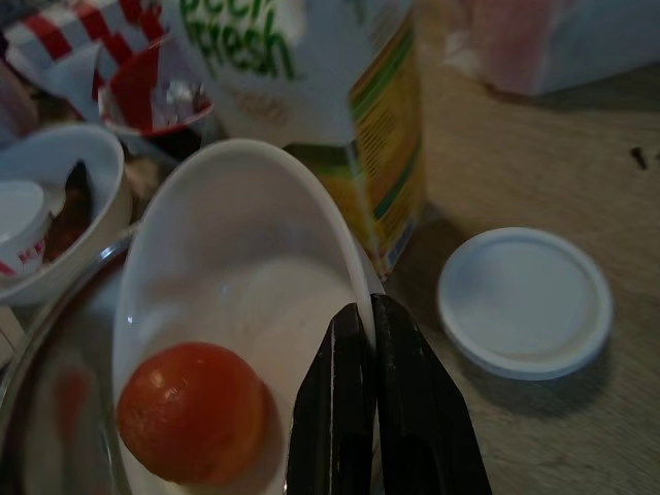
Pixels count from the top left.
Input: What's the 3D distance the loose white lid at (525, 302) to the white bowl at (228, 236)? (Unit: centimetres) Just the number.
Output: 13.2
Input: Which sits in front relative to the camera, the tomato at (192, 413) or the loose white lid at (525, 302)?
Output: tomato
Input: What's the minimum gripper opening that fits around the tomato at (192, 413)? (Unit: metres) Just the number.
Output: 0.052
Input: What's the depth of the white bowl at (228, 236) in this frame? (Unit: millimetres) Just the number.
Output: 169
